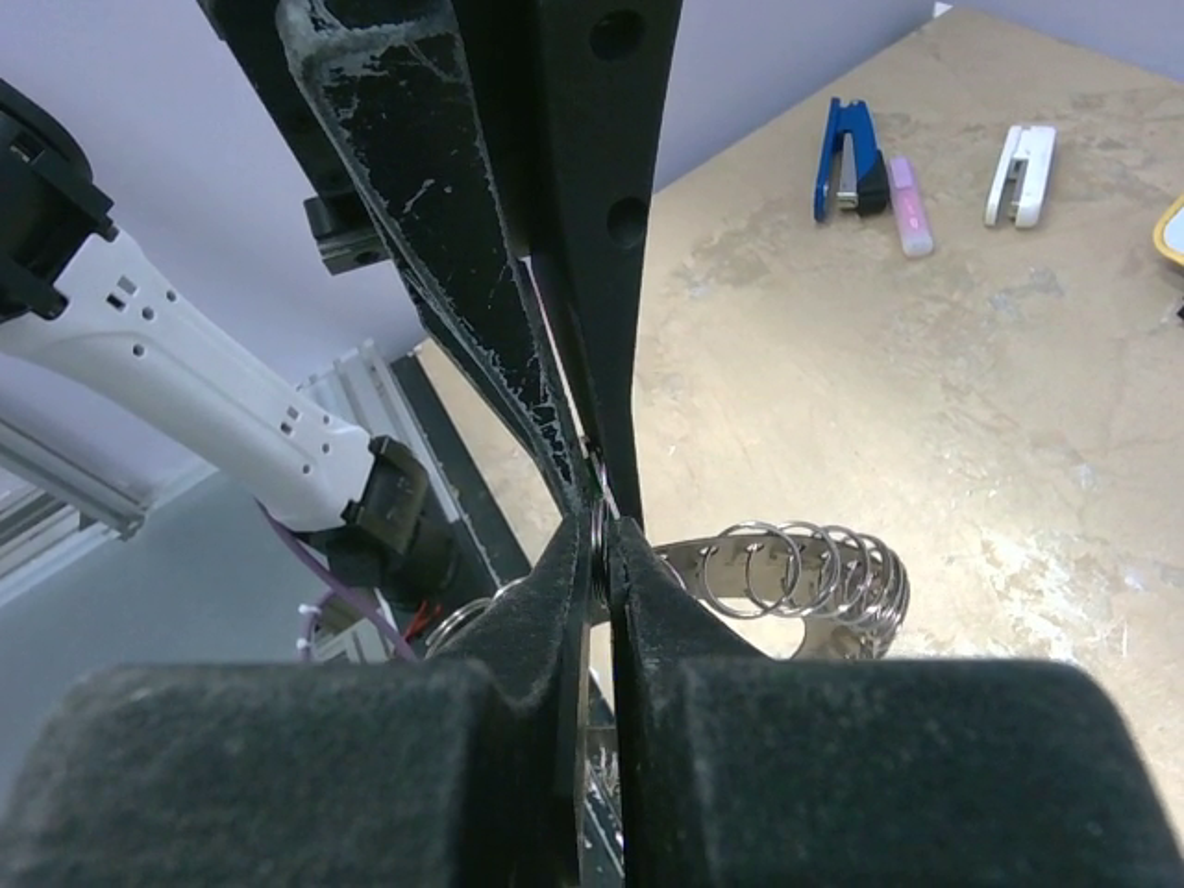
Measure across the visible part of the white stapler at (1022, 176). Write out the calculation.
Actual span ≈ 4.0 cm
Edges: (998, 170), (1048, 183)
Apparent span = sqrt((1048 - 998)^2 + (183 - 170)^2) = 52 px
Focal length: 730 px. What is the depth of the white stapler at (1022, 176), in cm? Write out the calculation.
Depth = focal length * actual span / apparent span = 730 * 4.0 / 52 = 56.2 cm
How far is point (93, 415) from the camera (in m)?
0.665
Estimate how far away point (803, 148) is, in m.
0.741
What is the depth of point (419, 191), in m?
0.110
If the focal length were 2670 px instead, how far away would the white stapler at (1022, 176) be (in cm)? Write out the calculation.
Depth = focal length * actual span / apparent span = 2670 * 4.0 / 52 = 205.4 cm
